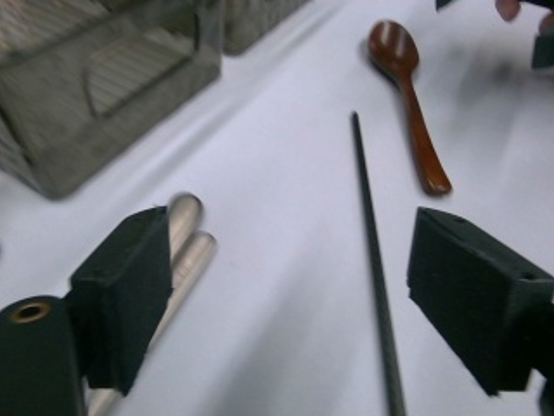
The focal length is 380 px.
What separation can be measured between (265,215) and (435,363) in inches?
4.07

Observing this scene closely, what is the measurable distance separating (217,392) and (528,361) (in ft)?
0.36

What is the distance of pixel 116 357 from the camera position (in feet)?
0.23

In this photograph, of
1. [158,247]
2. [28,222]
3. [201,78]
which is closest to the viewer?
[158,247]

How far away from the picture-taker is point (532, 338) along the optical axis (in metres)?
0.07

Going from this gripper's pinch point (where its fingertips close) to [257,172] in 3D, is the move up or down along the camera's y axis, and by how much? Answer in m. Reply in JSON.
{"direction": "up", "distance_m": 0.028}

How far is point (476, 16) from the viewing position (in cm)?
38.9

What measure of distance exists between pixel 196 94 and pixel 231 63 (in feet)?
0.17

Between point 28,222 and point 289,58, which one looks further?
point 289,58

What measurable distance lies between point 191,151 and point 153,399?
13.5 cm

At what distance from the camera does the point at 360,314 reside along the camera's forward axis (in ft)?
0.57

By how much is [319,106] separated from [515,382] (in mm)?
220

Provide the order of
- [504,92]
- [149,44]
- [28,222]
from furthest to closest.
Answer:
[504,92]
[149,44]
[28,222]

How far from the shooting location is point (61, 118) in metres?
0.16

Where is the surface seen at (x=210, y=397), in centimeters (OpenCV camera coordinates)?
(-2.6, 7.3, 14.2)

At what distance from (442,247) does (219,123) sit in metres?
0.18

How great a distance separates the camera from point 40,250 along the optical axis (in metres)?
0.17

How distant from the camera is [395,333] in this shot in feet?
0.56

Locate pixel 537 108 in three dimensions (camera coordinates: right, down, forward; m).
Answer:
(0.201, -0.077, 0.299)

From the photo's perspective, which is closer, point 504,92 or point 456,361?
point 456,361

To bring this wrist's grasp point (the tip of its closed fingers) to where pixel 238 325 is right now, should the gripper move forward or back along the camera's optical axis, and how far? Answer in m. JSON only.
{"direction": "forward", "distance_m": 0.048}

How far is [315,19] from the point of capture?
344mm

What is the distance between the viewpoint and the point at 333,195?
0.708ft

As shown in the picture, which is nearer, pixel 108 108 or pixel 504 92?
pixel 108 108

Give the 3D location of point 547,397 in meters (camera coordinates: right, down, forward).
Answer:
(0.047, 0.033, 0.068)

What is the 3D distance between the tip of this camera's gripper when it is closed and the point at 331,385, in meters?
0.08

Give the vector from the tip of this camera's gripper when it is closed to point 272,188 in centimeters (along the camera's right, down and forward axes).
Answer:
(-0.6, -1.9, 9.9)
